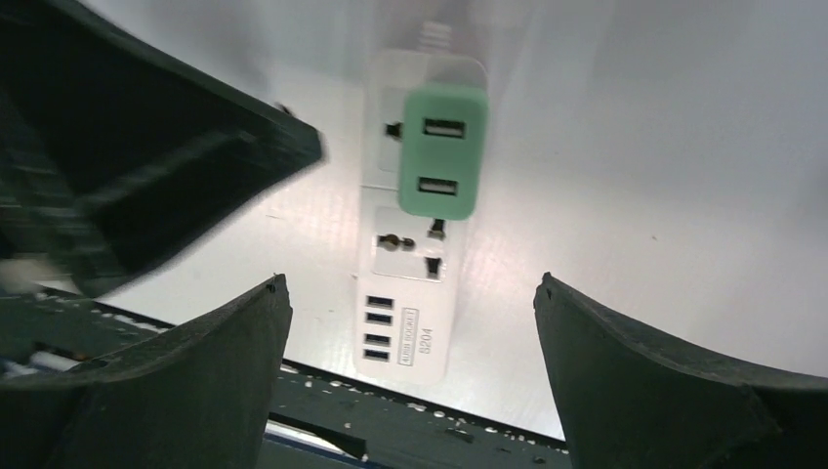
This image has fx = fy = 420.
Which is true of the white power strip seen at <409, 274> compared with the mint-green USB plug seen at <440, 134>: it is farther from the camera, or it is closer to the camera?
farther
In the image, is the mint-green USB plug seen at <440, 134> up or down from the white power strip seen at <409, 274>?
up
